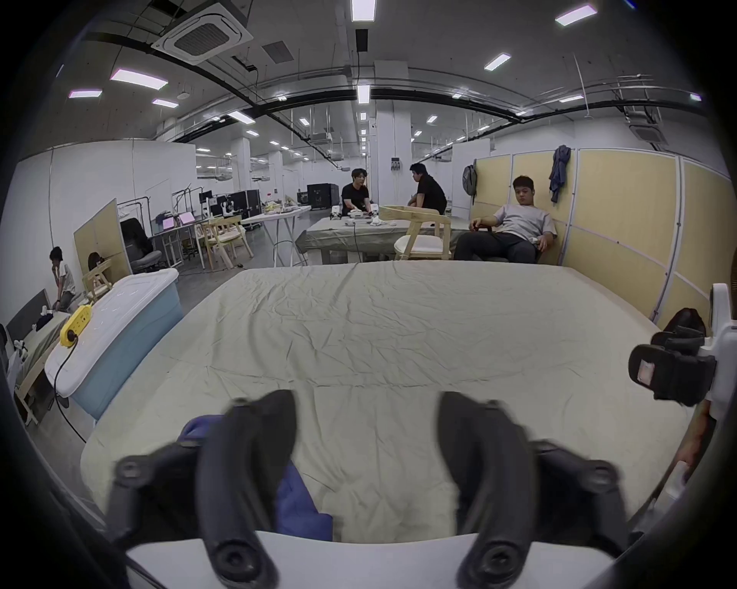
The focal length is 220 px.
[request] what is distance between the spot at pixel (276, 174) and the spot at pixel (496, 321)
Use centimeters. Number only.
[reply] 802.7
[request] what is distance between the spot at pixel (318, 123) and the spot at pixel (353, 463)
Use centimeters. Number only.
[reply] 856.6
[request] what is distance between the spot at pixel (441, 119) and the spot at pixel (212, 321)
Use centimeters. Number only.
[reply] 849.6
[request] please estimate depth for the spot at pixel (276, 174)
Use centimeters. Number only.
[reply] 636.1
